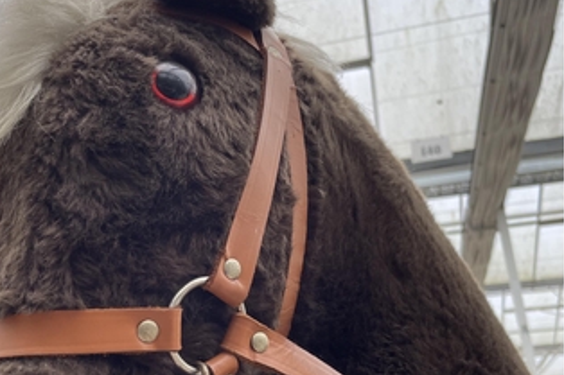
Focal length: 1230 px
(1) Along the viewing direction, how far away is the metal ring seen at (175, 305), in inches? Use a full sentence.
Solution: From where the picture was taken, the metal ring seen at (175, 305) is about 24.5 in away.
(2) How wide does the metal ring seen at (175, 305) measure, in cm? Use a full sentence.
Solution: The real-world width of the metal ring seen at (175, 305) is close to 4.9 cm.
